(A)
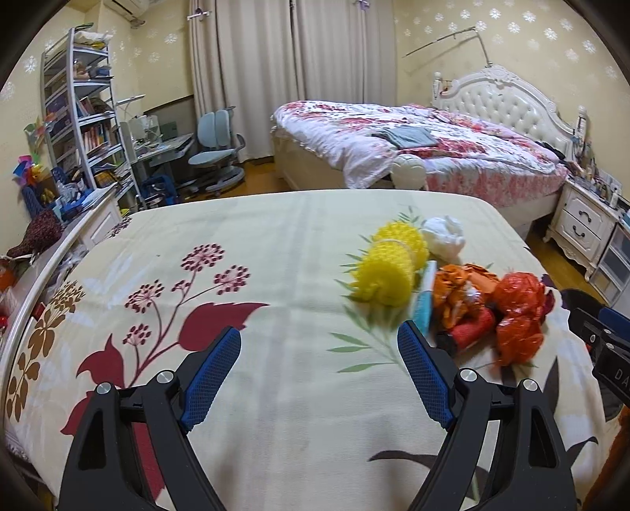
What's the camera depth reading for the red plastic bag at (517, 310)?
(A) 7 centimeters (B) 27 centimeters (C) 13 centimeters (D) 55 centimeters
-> C
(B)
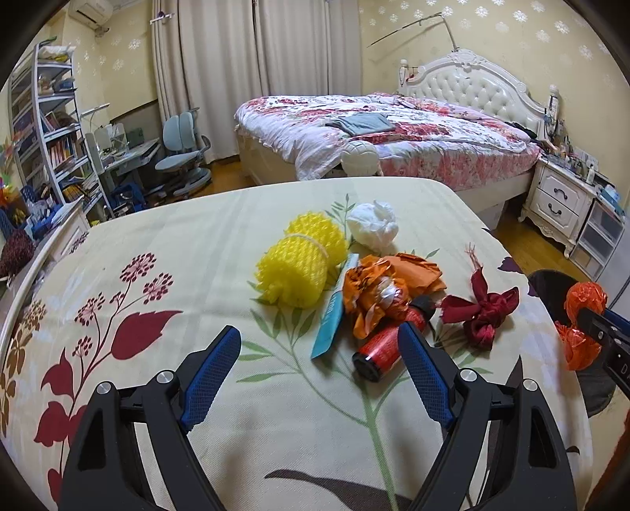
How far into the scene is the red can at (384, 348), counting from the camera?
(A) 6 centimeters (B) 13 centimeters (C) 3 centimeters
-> B
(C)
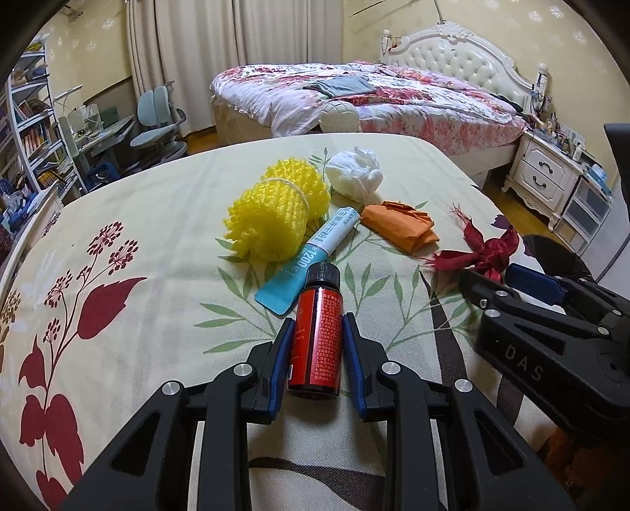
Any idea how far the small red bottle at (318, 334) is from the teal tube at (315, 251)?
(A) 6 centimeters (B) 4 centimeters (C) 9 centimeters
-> A
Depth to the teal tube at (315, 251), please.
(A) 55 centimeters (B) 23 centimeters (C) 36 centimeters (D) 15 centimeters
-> D
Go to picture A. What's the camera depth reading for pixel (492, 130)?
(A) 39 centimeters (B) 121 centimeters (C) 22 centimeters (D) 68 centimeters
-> B
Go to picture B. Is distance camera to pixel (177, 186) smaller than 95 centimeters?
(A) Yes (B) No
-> B
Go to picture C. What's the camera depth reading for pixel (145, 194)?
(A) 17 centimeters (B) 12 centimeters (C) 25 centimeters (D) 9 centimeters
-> C
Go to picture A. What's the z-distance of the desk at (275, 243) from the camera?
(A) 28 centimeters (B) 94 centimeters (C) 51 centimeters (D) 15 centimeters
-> A
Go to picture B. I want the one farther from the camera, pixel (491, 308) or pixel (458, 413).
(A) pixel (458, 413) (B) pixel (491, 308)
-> B
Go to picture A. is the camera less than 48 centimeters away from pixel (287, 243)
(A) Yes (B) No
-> A
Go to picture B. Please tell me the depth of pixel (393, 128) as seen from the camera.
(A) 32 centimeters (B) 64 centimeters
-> B
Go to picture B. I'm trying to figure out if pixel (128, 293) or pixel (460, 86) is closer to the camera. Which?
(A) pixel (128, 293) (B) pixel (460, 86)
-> A
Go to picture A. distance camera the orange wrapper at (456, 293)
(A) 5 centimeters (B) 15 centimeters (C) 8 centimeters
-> B
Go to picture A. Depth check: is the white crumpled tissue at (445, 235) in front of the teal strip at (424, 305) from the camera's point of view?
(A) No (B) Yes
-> A
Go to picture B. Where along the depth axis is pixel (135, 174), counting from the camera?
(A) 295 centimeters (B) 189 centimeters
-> B
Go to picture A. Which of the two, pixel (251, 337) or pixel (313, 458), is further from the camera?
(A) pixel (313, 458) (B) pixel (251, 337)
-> B
